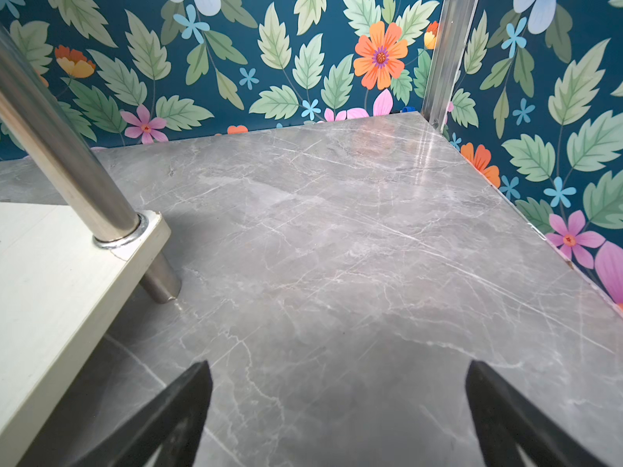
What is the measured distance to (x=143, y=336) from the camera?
0.206 m

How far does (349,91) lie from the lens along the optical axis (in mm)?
421

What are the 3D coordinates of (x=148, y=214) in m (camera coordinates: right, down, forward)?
(-0.110, -0.013, 0.191)

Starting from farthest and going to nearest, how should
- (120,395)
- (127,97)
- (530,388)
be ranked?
(127,97) > (120,395) > (530,388)

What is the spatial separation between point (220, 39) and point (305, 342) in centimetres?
38.0

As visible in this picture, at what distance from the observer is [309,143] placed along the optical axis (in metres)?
0.375

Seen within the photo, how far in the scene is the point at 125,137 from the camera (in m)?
0.431

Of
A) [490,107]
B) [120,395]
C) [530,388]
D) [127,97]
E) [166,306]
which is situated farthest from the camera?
[127,97]

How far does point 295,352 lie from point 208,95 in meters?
0.376

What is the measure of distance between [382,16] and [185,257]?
0.395m

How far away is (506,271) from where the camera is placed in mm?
210

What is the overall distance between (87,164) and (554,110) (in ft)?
1.349

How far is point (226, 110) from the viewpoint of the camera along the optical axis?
42.0cm

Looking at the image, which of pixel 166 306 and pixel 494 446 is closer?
pixel 494 446

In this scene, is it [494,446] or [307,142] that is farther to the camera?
[307,142]

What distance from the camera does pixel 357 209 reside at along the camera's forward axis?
0.276 m

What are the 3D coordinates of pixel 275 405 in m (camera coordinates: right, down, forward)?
(-0.021, 0.099, 0.168)

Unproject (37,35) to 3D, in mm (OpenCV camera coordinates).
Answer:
(-326, -222, 343)

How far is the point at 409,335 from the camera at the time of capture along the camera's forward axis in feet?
0.608

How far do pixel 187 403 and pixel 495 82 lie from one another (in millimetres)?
448

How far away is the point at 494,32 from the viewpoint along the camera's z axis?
31.5 cm

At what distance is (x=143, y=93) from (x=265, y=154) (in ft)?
0.656
